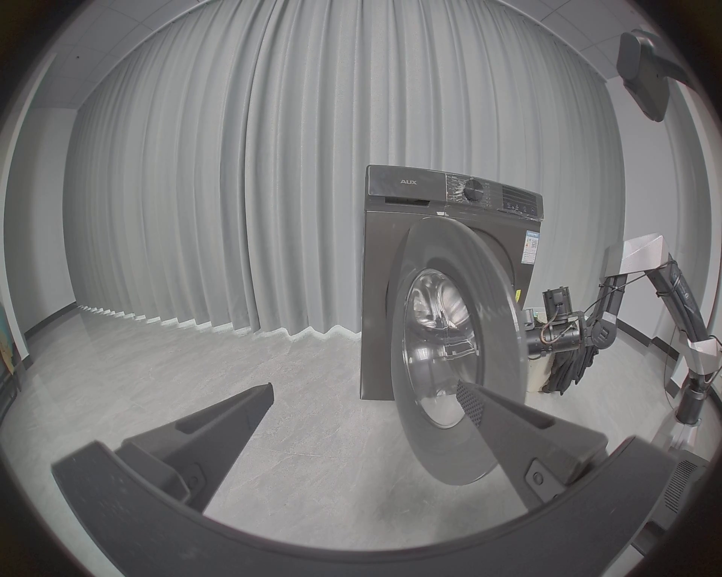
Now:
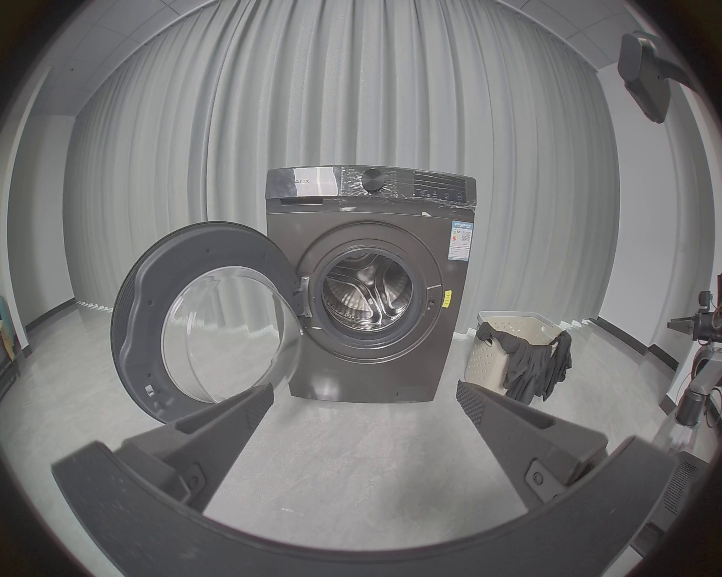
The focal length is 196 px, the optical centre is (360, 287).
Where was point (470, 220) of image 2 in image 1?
[538, 230]
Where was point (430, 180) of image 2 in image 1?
[513, 195]
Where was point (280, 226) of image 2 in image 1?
[379, 224]
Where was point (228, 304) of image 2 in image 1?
[264, 307]
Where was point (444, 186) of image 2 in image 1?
[523, 200]
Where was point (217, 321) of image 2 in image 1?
[251, 325]
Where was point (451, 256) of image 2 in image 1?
[524, 260]
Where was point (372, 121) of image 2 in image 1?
[422, 125]
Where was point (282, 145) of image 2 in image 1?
[330, 141]
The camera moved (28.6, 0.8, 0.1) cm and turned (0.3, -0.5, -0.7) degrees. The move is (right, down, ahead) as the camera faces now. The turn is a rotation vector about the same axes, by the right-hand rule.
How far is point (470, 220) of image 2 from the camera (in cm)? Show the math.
Same point in image 1: (538, 230)
Lens distortion: too large to triangulate
Depth by eye ≈ 48.9 cm
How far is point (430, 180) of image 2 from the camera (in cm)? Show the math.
Same point in image 1: (513, 195)
Lens distortion: too large to triangulate
Depth by eye ≈ 46.0 cm
